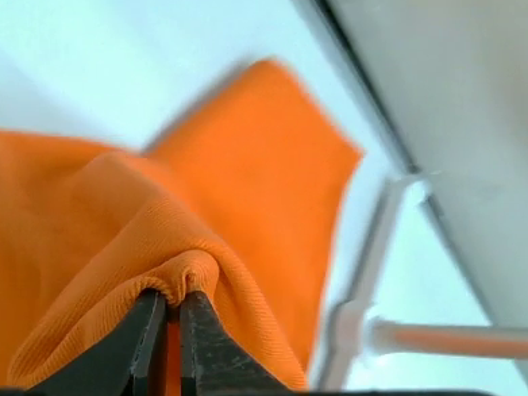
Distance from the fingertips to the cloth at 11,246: 134 mm.
